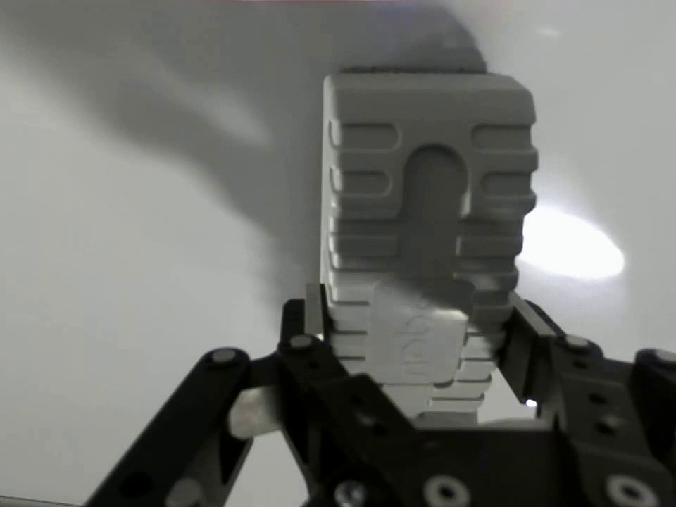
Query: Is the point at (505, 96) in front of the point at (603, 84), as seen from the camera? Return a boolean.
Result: True
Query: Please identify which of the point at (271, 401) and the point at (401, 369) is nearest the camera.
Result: point at (271, 401)
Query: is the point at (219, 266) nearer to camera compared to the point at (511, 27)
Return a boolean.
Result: False
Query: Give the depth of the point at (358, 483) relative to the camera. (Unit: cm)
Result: 8.1
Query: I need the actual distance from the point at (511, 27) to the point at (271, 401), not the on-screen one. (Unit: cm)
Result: 12.3
